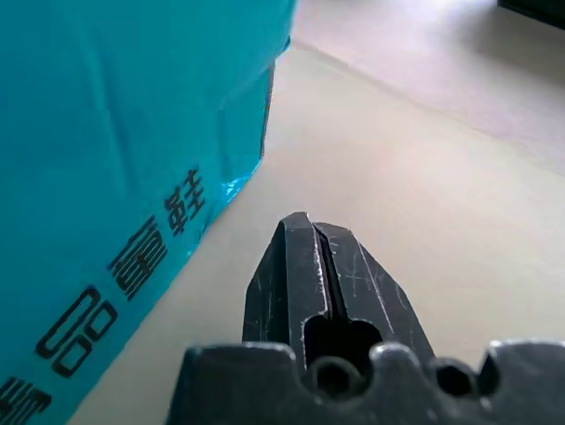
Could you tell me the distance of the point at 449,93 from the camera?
0.649 feet

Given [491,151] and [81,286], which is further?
[491,151]

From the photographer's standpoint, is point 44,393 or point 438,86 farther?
point 438,86

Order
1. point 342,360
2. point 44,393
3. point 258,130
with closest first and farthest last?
point 342,360
point 44,393
point 258,130

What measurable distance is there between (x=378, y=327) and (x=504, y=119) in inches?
6.79

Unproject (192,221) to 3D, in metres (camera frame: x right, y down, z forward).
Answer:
(-0.029, 0.003, 0.116)

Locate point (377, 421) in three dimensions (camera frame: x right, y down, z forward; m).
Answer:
(0.013, 0.028, 0.049)

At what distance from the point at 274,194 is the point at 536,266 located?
9.8 centimetres

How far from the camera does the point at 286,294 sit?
67 mm

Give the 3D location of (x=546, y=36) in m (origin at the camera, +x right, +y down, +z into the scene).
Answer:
(0.183, -0.122, 0.252)

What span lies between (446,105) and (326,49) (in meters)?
0.077

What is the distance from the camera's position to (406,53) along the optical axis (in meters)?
0.223

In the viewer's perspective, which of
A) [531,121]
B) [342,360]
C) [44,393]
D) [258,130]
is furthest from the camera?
[531,121]

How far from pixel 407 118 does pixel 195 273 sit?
126 mm

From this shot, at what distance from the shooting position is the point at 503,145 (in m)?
0.172

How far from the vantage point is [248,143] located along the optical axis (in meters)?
0.133

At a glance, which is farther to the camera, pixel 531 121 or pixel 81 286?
pixel 531 121

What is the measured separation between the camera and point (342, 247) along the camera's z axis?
0.082m

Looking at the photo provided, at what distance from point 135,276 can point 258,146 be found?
2.65 inches

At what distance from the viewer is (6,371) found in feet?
0.236

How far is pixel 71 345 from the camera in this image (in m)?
0.086

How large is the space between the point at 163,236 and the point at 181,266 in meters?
0.019

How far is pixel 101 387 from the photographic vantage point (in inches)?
3.92
